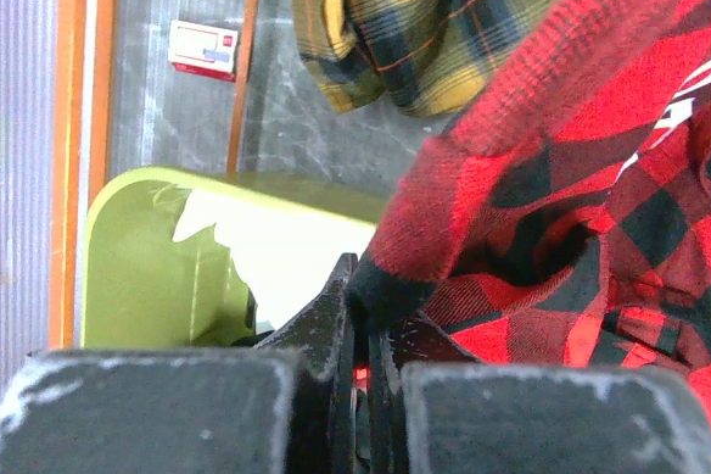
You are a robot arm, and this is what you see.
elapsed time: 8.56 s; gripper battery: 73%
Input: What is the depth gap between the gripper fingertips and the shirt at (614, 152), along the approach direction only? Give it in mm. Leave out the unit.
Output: 33
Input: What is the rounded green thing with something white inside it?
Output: A green plastic bin or tub
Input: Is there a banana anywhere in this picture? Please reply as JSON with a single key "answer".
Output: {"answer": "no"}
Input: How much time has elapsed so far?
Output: The elapsed time is 8.56 s.
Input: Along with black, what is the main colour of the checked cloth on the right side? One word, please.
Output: Red
